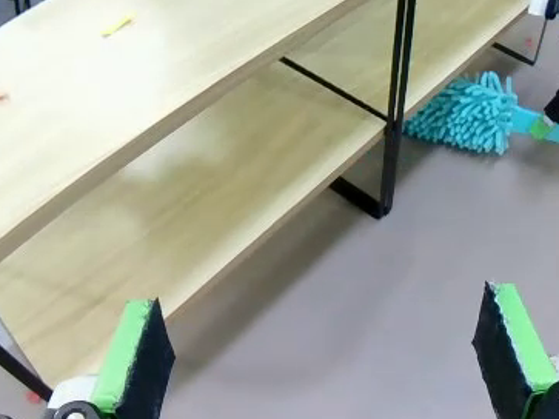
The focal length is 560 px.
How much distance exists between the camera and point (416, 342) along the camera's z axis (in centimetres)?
57.6

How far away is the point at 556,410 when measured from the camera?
89 millimetres

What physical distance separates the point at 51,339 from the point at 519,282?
0.497 m

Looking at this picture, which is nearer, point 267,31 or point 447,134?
point 267,31

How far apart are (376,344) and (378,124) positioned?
23.2 centimetres

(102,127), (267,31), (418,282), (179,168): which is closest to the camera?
(102,127)

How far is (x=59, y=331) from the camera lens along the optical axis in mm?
435

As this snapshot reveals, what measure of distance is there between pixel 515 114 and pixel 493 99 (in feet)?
0.114

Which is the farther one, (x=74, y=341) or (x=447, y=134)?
(x=447, y=134)

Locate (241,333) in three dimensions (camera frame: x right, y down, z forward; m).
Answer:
(-0.043, 0.135, 0.598)

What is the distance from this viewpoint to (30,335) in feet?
1.424

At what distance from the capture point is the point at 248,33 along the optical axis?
0.357 metres

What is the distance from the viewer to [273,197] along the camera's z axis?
502 millimetres

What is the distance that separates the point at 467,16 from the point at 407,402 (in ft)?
1.544

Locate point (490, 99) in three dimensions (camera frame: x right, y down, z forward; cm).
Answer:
(27.1, -14.0, 67.3)

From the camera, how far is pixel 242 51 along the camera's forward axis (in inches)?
13.61

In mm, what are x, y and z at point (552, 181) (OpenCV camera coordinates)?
(364, -34, 687)

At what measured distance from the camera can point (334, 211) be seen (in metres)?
0.686

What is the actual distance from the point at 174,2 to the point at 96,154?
153 millimetres

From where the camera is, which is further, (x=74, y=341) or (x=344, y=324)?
(x=344, y=324)

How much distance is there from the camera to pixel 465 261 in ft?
2.063

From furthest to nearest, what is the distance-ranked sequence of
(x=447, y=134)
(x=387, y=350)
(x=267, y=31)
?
(x=447, y=134), (x=387, y=350), (x=267, y=31)

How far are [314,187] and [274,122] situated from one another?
0.309 ft
